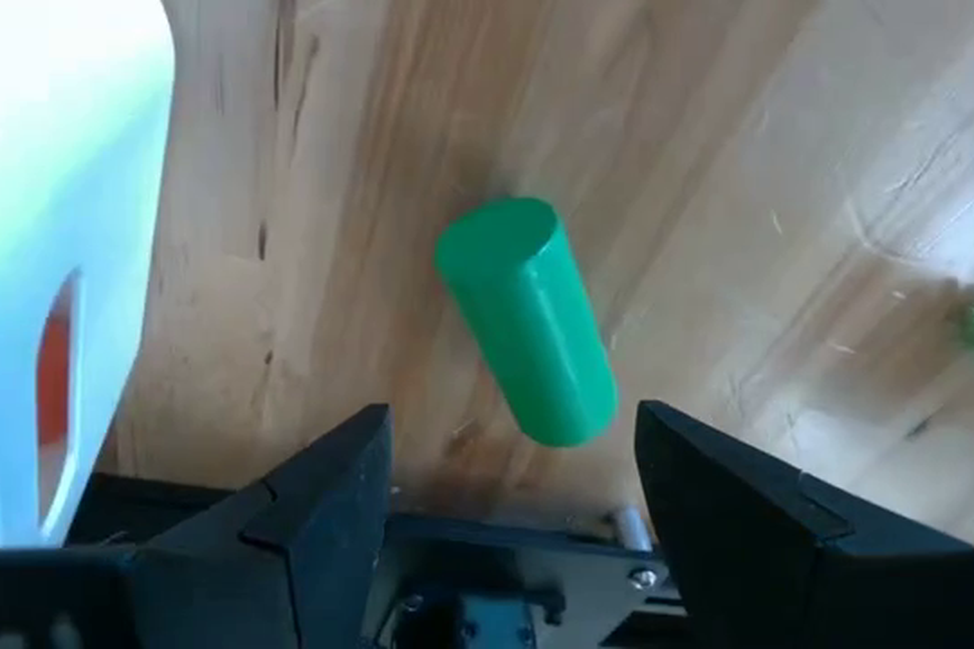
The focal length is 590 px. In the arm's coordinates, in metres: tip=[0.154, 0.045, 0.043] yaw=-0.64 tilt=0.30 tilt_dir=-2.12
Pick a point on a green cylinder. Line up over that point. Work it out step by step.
Green cylinder: pixel (507, 267)
Going straight down, the gripper lands at: (506, 317)
Offset right in the picture ≈ -0.001 m
Offset up in the picture ≈ 0.013 m
Picture right, in the arm's axes = (cos(yaw), sin(yaw)) = (cos(-0.64), sin(-0.64)) = (0.802, -0.597)
Picture up, in the arm's axes = (-sin(yaw), cos(yaw)) = (0.597, 0.802)
Move = offset right · picture right + offset up · picture up = -0.001 · (0.802, -0.597) + 0.013 · (0.597, 0.802) = (0.007, 0.011) m
Goal = tip + move = (0.154, 0.045) + (0.007, 0.011) = (0.161, 0.056) m
Distance to move = √(0.007² + 0.011²) = 0.013 m
Lined up to begin with (within 0.02 m)? 0.013 < 0.02, so yes
